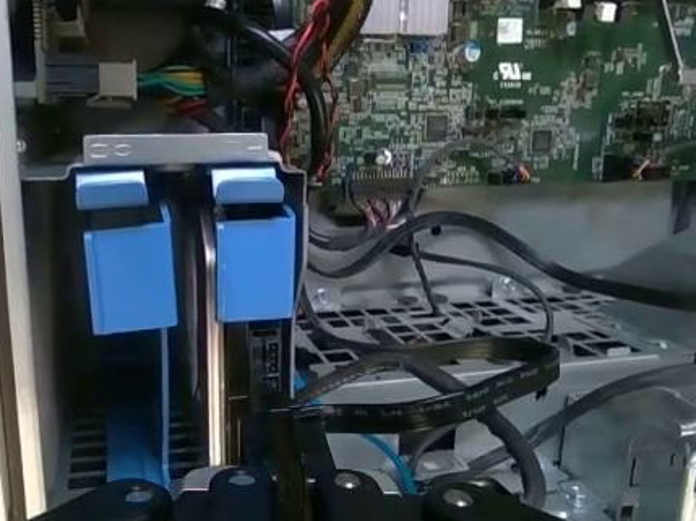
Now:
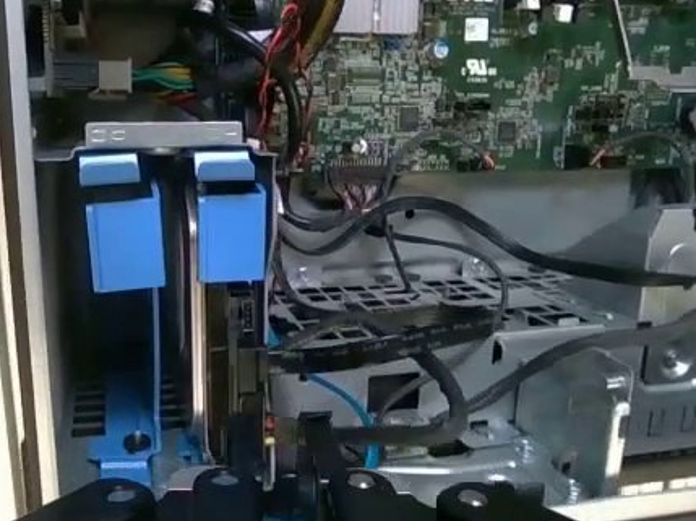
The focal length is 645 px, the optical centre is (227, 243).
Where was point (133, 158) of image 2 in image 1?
[140, 176]
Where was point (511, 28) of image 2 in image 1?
[548, 29]
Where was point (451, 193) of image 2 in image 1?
[480, 208]
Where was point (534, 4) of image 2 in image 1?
[575, 2]
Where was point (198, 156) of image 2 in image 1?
[217, 174]
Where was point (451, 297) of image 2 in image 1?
[484, 322]
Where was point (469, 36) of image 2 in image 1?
[502, 38]
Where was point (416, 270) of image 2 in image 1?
[442, 290]
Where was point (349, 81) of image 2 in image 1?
[372, 87]
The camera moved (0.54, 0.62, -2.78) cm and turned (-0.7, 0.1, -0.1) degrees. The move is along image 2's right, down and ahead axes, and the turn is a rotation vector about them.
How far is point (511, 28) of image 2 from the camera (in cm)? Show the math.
Match in image 1: (548, 29)
Lens distortion: small
Corrected for the turn = (548, 29) rotated by (0.7, -0.1, 0.1) degrees = (548, 21)
Parallax in x = 548 − 511 = 37 px
Pixels from centre = 548 − 227 = 321 px
Depth = (focal length × move right − pixels from centre × move ahead) / parallax = (645 × 0.54 − 321 × (-2.78)) / 37 = (348.3 − (-892.38)) / 37 = 1240.68 / 37 = 33.5 cm
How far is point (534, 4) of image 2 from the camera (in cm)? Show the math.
Match in image 1: (575, 2)
Lens distortion: small
Corrected for the turn = (575, 2) rotated by (0.7, -0.1, 0.1) degrees = (576, -6)
Parallax in x = 576 − 534 = 42 px
Pixels from centre = 576 − 227 = 349 px
Depth = (focal length × move right − pixels from centre × move ahead) / parallax = (645 × 0.54 − 349 × (-2.78)) / 42 = (348.3 − (-970.22)) / 42 = 1318.52 / 42 = 31.4 cm
